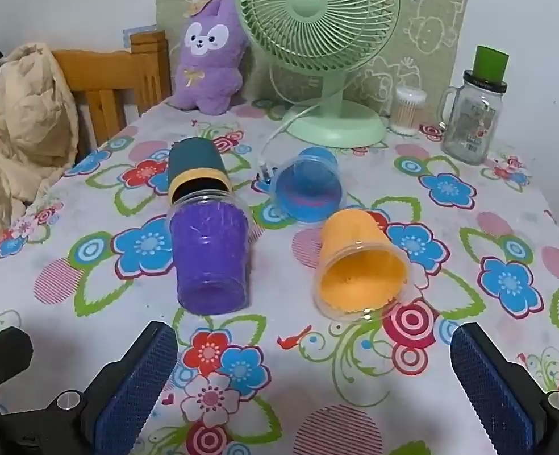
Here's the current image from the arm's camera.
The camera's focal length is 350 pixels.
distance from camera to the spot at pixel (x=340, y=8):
35.4 cm.
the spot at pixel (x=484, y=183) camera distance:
45.0 cm.
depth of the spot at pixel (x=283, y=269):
32.0 cm.
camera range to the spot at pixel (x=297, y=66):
45.1 cm.
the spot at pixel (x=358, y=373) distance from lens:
23.8 cm.
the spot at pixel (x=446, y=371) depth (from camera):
23.3 cm.
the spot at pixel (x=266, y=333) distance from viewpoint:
26.7 cm.
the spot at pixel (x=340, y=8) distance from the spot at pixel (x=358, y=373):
38.7 cm.
